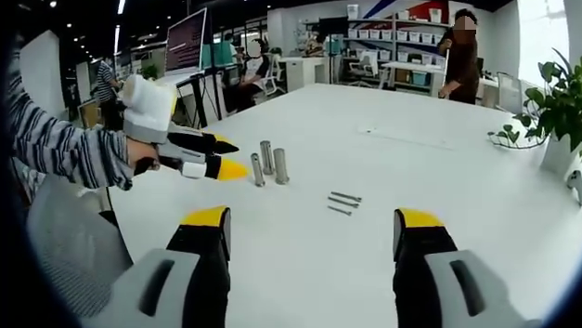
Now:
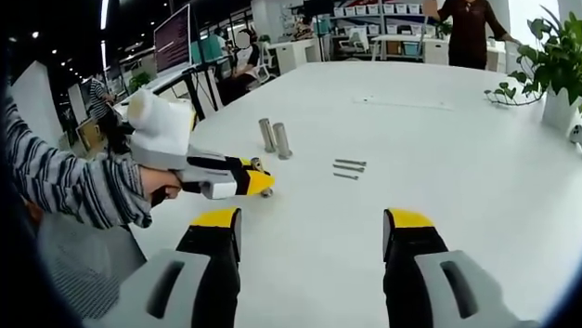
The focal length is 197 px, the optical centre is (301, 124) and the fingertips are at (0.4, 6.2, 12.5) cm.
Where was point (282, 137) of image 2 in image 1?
[281, 162]
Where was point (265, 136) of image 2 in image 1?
[265, 158]
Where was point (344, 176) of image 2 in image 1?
[338, 210]
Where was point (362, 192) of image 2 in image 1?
[355, 228]
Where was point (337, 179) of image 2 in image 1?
[331, 212]
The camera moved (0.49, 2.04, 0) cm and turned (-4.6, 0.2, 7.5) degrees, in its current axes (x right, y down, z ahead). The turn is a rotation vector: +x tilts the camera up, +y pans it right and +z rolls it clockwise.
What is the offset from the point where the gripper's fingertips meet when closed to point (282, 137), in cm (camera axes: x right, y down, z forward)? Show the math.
In image 1: (281, 162)
Lens distortion: too large to triangulate
Depth by eye ≈ 33.2 cm
Right of the camera = (x − centre x) × depth / focal length = (282 − 301) × 33.2 / 197 = -3.2 cm
Down from the camera = (y − centre y) × depth / focal length = (137 − 124) × 33.2 / 197 = 2.2 cm
From the fingertips = (right, down, depth) − fingertips = (-3.2, 2.2, 33.2) − (0.4, 6.2, 12.5) = (-3.6, -4.0, 20.7) cm
Would closing now pinch that exact spot? no
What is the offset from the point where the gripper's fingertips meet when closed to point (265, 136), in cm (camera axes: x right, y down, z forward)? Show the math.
In image 1: (265, 158)
Lens distortion: too large to triangulate
Depth by eye ≈ 36.4 cm
Right of the camera = (x − centre x) × depth / focal length = (265 − 301) × 36.4 / 197 = -6.7 cm
Down from the camera = (y − centre y) × depth / focal length = (136 − 124) × 36.4 / 197 = 2.2 cm
From the fingertips = (right, down, depth) − fingertips = (-6.7, 2.2, 36.4) − (0.4, 6.2, 12.5) = (-7.1, -4.0, 23.9) cm
Would closing now pinch that exact spot? no
